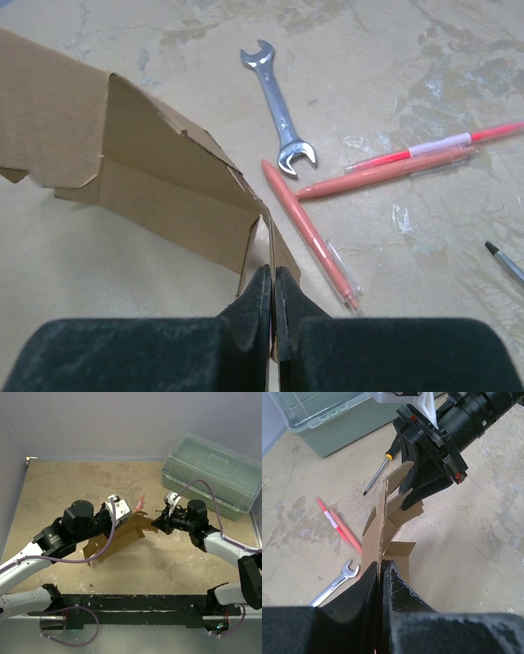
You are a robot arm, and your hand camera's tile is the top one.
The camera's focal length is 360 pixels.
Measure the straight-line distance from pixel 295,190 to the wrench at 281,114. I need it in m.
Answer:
0.08 m
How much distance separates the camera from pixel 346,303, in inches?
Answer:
10 in
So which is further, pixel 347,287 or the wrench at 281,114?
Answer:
the wrench at 281,114
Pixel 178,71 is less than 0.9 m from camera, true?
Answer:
yes
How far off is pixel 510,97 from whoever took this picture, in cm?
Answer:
29 cm
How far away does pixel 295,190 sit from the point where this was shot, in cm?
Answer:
30 cm
